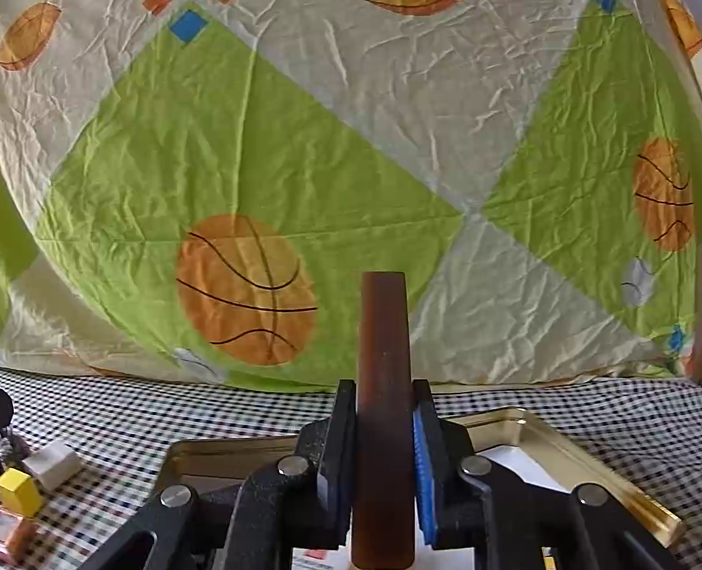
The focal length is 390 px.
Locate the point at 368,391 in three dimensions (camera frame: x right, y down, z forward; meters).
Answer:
(0.005, 0.031, 0.108)

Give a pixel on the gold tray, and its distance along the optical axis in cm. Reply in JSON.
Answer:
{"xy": [594, 462], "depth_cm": 20.7}

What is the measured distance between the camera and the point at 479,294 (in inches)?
15.95

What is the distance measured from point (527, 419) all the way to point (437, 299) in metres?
0.163

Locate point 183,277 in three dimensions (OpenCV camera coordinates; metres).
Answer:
(-0.181, -0.009, 0.389)

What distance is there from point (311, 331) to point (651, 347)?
1.524 feet

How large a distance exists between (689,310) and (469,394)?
0.367 meters

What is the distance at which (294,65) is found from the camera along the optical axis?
363 mm

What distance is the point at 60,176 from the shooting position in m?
0.361

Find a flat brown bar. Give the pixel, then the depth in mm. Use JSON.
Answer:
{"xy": [383, 412], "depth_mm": 103}

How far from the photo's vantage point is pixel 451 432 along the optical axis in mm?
92

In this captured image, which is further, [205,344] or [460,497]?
[205,344]

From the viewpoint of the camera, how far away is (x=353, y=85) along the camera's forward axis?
369 millimetres

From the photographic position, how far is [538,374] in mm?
423

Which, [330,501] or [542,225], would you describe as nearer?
[330,501]

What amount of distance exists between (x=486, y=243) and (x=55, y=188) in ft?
1.717

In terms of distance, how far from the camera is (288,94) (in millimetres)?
367

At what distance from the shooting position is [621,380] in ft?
1.310

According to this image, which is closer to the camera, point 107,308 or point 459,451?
point 459,451

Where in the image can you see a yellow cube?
(19,490)
